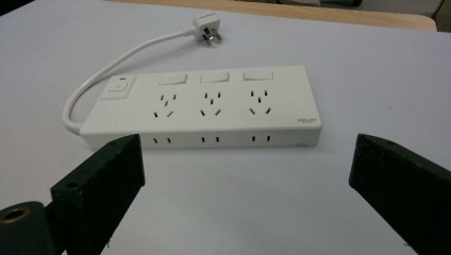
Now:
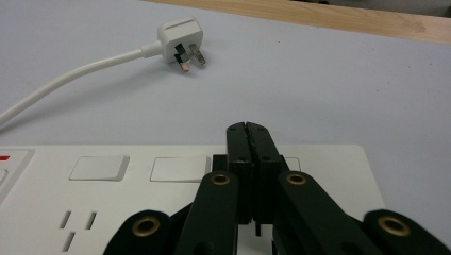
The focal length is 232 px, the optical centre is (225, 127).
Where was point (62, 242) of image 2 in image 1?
[163, 104]
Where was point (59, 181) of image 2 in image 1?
[154, 85]
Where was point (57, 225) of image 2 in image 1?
[159, 99]
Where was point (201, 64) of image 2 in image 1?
[219, 40]
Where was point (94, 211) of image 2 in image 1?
[175, 94]
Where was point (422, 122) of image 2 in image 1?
[346, 63]
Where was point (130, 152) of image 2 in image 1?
[187, 73]
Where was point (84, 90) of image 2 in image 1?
[146, 58]
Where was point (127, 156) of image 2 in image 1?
[186, 74]
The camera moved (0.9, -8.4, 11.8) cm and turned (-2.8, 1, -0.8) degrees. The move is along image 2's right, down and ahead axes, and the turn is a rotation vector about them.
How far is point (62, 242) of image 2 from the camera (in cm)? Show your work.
In image 1: (163, 104)
Lens distortion: small
Corrected for the turn = (163, 104) rotated by (2.8, -1, 0.8) degrees = (159, 91)
Parallax in y = 91 - 242 = -151 px
Pixels from centre = 91 - 127 = -36 px
Depth = (focal length * move down - pixels from centre * move ahead) / parallax = (232 * (-8.4) - (-36) * 11.8) / (-151) = (-1948.8 - (-424.8)) / (-151) = -1524 / (-151) = 10.1 cm
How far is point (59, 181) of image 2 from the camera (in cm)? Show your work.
In image 1: (154, 85)
Lens distortion: small
Corrected for the turn = (154, 85) rotated by (2.8, -1, 0.8) degrees = (149, 72)
Parallax in y = 72 - 181 = -109 px
Pixels from centre = 72 - 127 = -55 px
Depth = (focal length * move down - pixels from centre * move ahead) / parallax = (232 * (-8.4) - (-55) * 11.8) / (-109) = (-1948.8 - (-649)) / (-109) = -1299.8 / (-109) = 11.9 cm
